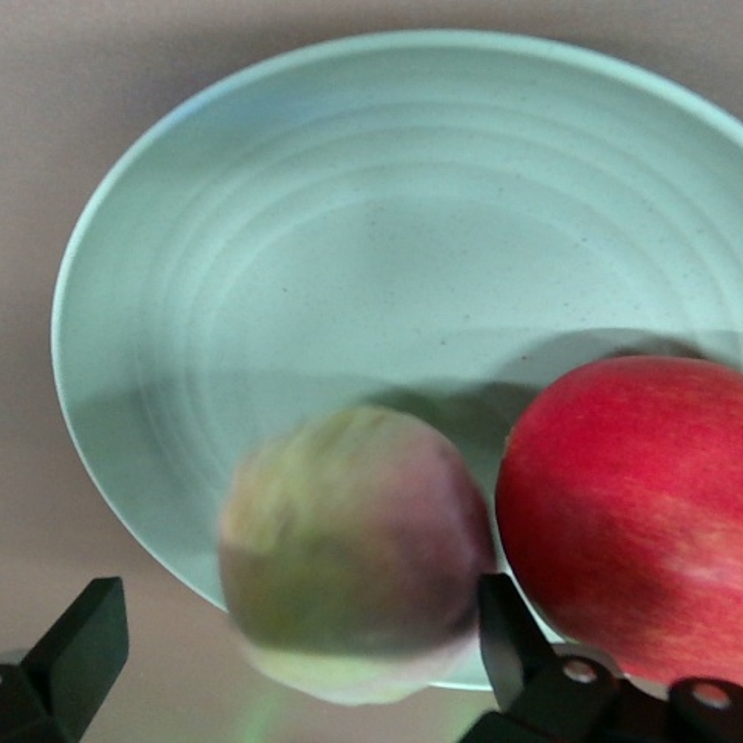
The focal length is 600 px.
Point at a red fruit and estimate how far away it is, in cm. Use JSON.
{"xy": [667, 483], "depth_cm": 11.5}
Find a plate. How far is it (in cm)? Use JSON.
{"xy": [420, 223], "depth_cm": 15.3}
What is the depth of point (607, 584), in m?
0.122
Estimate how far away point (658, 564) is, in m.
0.115
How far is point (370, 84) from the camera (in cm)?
13.0
